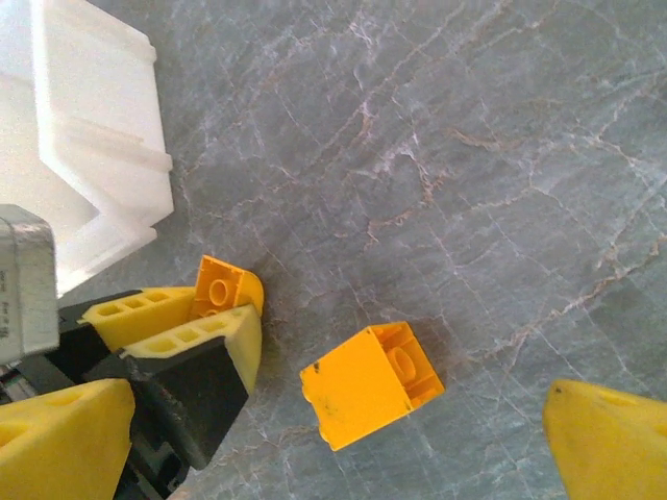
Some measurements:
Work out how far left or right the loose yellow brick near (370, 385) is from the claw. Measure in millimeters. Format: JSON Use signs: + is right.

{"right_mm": 11}

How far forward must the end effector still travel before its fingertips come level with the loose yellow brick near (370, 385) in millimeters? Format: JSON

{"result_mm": 38}

